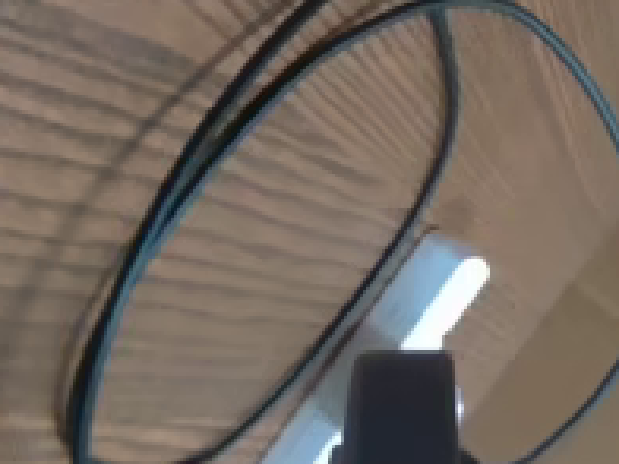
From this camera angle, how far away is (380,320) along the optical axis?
485mm

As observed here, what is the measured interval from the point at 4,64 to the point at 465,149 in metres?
0.273

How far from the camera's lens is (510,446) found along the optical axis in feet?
2.752

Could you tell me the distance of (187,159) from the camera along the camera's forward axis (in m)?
0.289

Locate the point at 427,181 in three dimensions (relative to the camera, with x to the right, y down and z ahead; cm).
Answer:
(5.2, -2.1, 44.3)

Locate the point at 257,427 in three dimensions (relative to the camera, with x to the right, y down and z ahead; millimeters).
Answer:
(-23, 89, 465)

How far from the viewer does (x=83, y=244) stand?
278 mm

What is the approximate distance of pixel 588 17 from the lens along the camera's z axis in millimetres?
480

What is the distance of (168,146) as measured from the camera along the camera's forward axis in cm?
28.1

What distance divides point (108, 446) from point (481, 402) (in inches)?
21.57

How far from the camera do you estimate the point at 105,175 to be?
0.877ft

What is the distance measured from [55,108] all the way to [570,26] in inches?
11.46

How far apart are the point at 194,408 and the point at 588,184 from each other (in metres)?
0.388

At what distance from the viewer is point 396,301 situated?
48.3cm

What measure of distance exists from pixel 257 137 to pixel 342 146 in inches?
2.12

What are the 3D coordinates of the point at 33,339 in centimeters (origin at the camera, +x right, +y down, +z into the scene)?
(-7.4, 3.0, 28.6)

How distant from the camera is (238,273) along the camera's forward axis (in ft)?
1.174
